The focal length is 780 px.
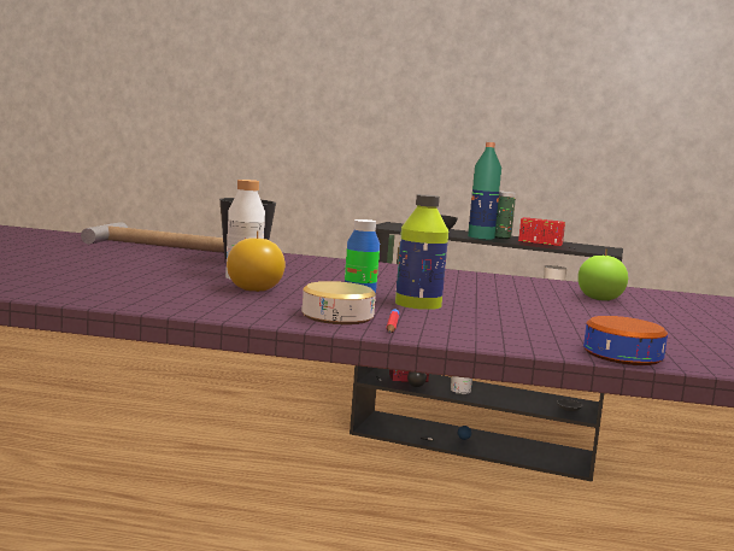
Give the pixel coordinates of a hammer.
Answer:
[151, 238]

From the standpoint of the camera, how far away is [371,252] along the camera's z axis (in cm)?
106.5

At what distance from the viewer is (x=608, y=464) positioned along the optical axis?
2630mm

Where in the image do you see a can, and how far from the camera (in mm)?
[338, 303], 879 mm

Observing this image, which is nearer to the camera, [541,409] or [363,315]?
[363,315]

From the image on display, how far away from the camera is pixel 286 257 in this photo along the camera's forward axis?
4.375ft

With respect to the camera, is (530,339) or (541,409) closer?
(530,339)

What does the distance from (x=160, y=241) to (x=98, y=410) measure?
1.66 meters

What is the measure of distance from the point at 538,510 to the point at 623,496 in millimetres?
326

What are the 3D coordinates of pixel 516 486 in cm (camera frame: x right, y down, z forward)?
(46.1, 65.1, 240.8)

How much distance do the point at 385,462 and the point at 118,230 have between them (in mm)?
1436

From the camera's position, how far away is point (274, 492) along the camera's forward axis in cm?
225.1

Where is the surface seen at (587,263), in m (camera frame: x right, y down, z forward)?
(0.326, -0.018, 1.149)

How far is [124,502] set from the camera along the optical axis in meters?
2.13

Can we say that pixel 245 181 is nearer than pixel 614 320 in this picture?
No

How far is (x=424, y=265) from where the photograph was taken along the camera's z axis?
99.3cm

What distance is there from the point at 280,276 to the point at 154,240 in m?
0.40

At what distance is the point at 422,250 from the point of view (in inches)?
38.98

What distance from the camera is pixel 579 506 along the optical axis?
2.30 m
